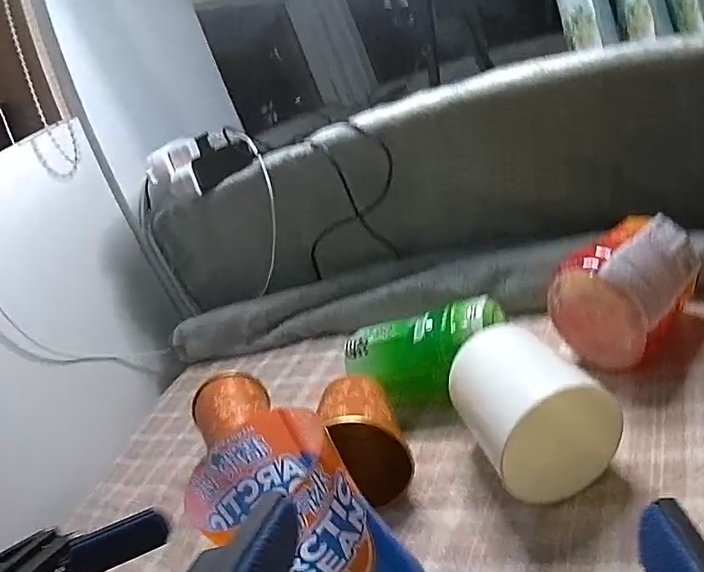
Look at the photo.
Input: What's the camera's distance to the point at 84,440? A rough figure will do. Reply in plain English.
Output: The point at 84,440 lies at roughly 23 inches from the camera.
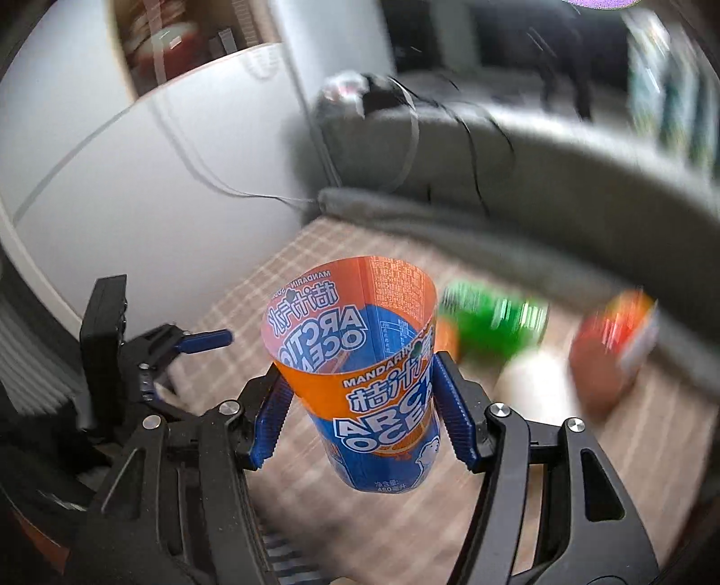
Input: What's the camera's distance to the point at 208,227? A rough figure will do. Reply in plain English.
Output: The point at 208,227 lies at roughly 18 inches from the camera.
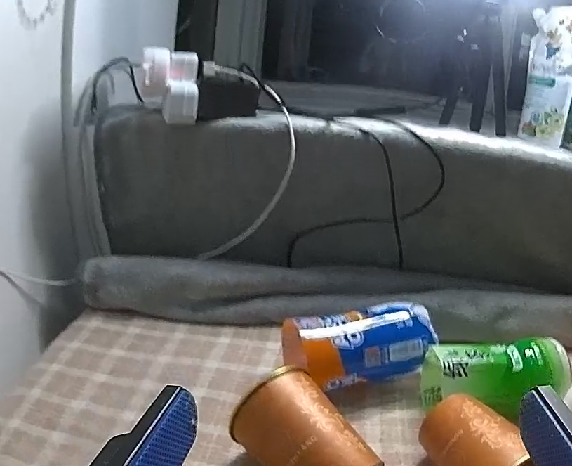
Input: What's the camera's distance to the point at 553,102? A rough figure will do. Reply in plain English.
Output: The point at 553,102 lies at roughly 20 inches from the camera.
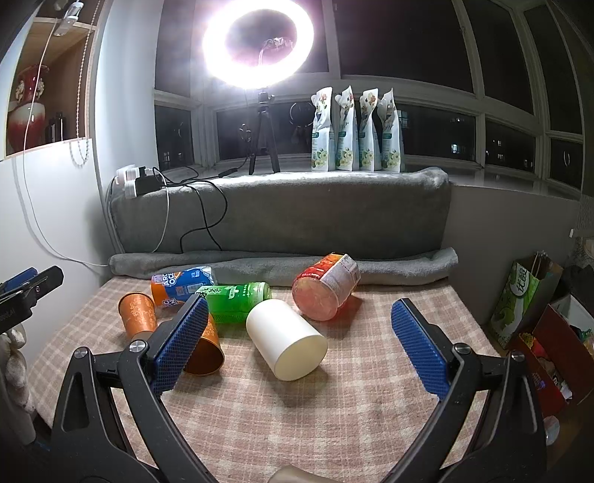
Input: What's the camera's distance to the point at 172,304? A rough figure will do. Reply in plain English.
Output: The point at 172,304 lies at roughly 14 inches from the camera.
